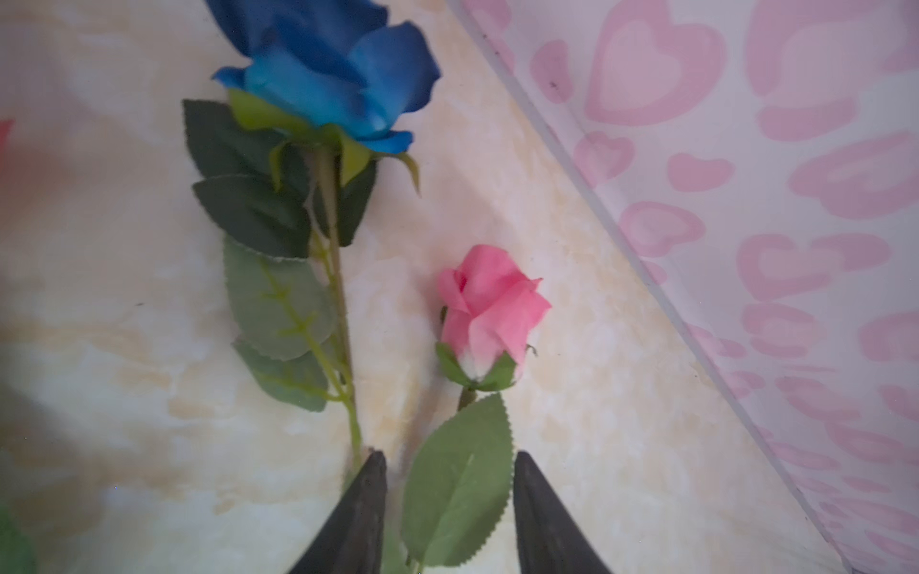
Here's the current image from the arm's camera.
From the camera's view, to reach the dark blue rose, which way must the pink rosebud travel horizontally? Left
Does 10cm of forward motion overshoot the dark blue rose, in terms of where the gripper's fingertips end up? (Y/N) Y
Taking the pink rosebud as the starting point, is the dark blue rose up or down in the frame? Up
